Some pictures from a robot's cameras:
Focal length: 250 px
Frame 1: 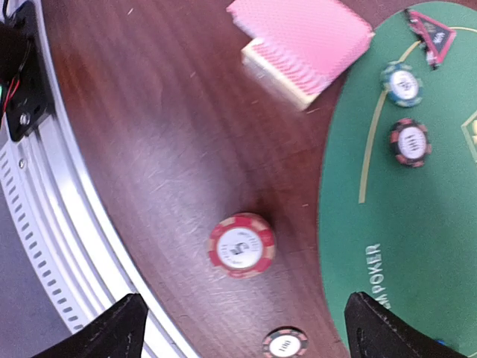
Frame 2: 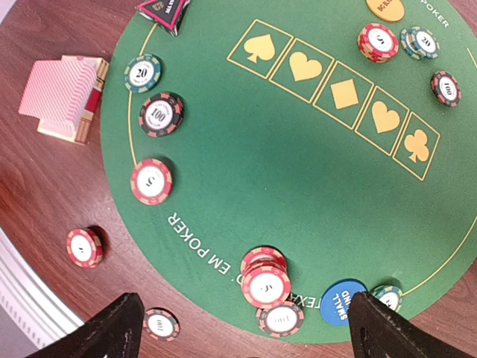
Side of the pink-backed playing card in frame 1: right.
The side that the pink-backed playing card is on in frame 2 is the left.
